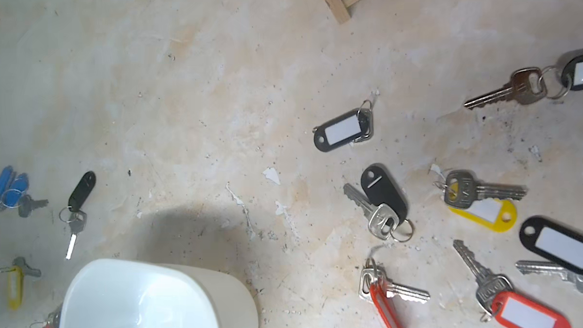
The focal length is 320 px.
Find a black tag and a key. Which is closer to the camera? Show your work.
Black tag: pixel (380, 188), depth ≈ 25.4 cm
Key: pixel (525, 89), depth ≈ 22.8 cm
Compare the depths: 22.8 < 25.4
Closer: key
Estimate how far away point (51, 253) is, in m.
0.39
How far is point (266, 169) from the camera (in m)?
0.29
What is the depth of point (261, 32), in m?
0.31
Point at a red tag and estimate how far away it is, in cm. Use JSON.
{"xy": [534, 321], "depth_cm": 21.2}
